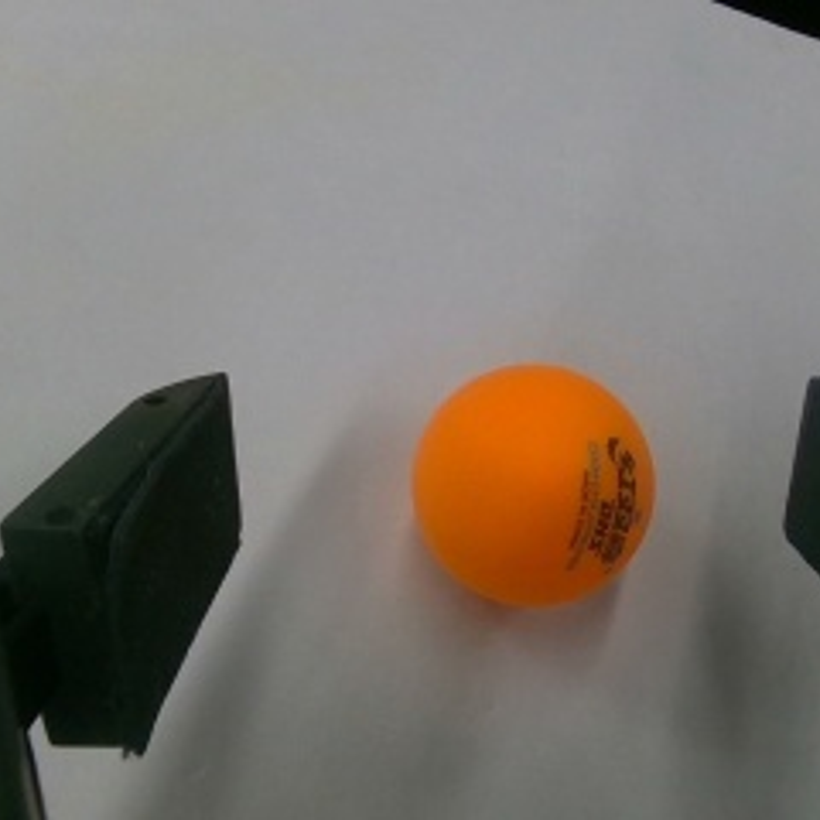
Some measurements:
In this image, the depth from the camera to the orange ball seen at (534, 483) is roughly 4.2in.
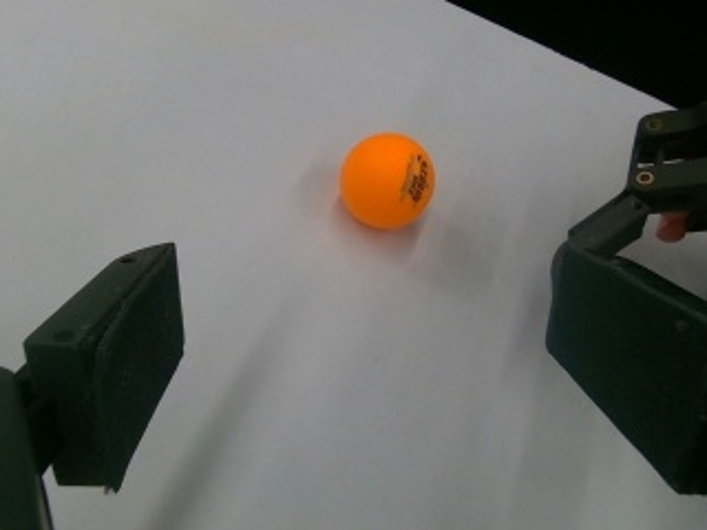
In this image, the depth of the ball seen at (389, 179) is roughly 7.4in.
